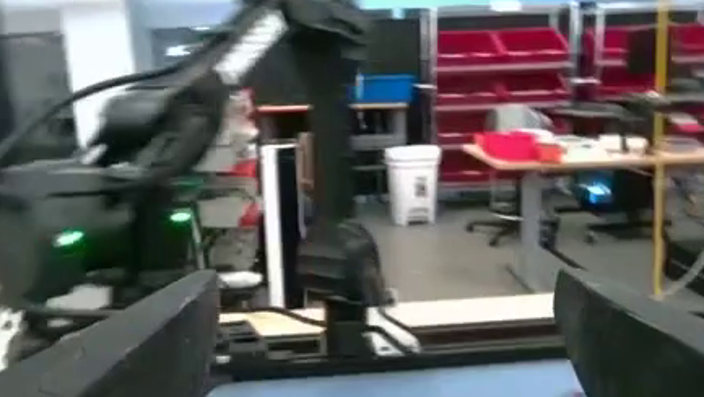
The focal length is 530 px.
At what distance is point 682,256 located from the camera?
2.788 m

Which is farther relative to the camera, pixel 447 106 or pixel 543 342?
pixel 447 106

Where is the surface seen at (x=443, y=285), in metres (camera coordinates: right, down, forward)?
(0.479, 0.461, 2.809)

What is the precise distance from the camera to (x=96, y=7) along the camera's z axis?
4375 millimetres

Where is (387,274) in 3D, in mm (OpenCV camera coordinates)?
(198, 428, 2995)

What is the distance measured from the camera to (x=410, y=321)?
2.273 feet

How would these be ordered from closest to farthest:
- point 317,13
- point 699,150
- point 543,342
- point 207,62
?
point 207,62
point 317,13
point 543,342
point 699,150

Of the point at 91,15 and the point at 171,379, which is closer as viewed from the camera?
the point at 171,379

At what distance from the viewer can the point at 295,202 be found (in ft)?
7.410

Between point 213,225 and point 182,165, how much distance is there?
2.359 metres

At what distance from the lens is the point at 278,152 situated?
2193 millimetres

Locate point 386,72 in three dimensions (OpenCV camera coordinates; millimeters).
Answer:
(255, -962, 4030)

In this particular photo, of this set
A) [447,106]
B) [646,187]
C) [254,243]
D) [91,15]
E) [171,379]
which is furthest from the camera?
[91,15]

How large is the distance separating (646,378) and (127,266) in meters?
0.332

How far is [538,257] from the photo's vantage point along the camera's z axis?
3134mm

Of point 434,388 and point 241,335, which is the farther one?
point 241,335

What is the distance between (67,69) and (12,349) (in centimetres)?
460.6

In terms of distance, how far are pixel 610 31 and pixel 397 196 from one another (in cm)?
183.0

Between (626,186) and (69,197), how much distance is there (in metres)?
3.715

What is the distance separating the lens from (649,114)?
95.11 inches

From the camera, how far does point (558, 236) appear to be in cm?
352.8

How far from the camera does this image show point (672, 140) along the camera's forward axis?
8.170 feet

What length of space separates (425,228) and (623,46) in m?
1.826
